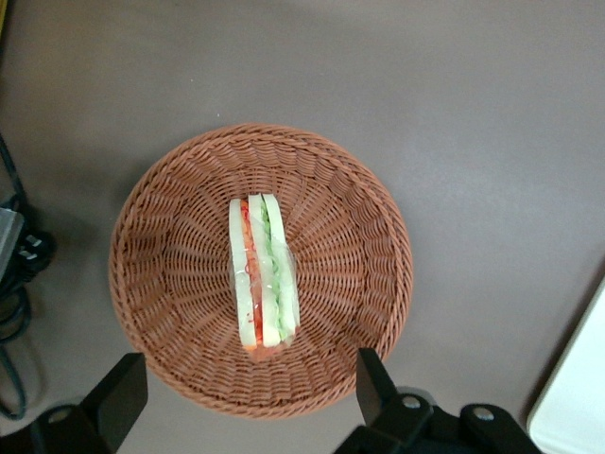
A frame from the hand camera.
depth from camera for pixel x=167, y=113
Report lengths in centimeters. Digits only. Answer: 38.2
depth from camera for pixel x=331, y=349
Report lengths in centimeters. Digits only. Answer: 40.2
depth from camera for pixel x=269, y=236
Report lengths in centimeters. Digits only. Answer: 32.6
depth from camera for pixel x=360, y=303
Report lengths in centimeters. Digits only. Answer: 39.9
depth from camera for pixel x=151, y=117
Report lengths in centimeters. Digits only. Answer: 38.3
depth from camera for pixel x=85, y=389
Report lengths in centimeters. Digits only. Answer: 43.2
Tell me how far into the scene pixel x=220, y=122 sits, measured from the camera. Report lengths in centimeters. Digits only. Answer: 38.3
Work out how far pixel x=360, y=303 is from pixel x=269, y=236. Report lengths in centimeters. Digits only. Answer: 13.8
